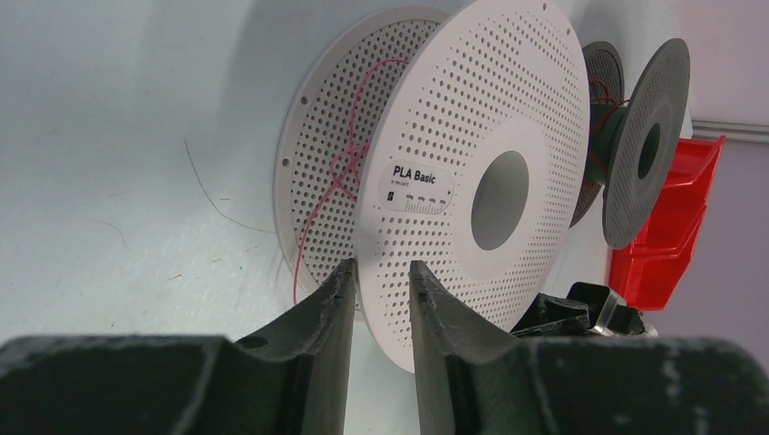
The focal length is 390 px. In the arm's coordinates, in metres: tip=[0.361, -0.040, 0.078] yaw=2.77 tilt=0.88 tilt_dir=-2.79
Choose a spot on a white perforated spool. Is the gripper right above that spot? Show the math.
White perforated spool: pixel (490, 99)
Going straight down, the gripper lands at: (374, 263)
Error right in the picture ~ 0.067 m
Error up in the picture ~ 0.059 m
Picture right, in the arm's axes = (cos(yaw), sin(yaw)) = (cos(2.77), sin(2.77)) = (-0.932, 0.363)
Picture up, in the arm's axes = (-sin(yaw), cos(yaw)) = (-0.363, -0.932)
Move = error right * picture right + error up * picture up = 0.067 * (-0.932, 0.363) + 0.059 * (-0.363, -0.932) = (-0.084, -0.031) m
New position = tip + move = (0.361, -0.040) + (-0.084, -0.031) = (0.277, -0.071) m
Length of the move = sqrt((-0.084)**2 + (-0.031)**2) = 0.090 m
Lined up (within 0.02 m)? 0.090 >= 0.02, so no
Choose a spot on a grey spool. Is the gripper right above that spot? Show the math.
Grey spool: pixel (655, 112)
Going straight down, the gripper lands at: (374, 263)
Error right in the picture ~ 0.326 m
Error up in the picture ~ 0.040 m
Picture right, in the arm's axes = (cos(yaw), sin(yaw)) = (cos(2.77), sin(2.77)) = (-0.932, 0.363)
Picture up, in the arm's axes = (-sin(yaw), cos(yaw)) = (-0.363, -0.932)
Move = error right * picture right + error up * picture up = 0.326 * (-0.932, 0.363) + 0.040 * (-0.363, -0.932) = (-0.318, 0.081) m
New position = tip + move = (0.361, -0.040) + (-0.318, 0.081) = (0.043, 0.041) m
Length of the move = sqrt((-0.318)**2 + 0.081**2) = 0.328 m
Lined up (within 0.02 m)? 0.328 >= 0.02, so no
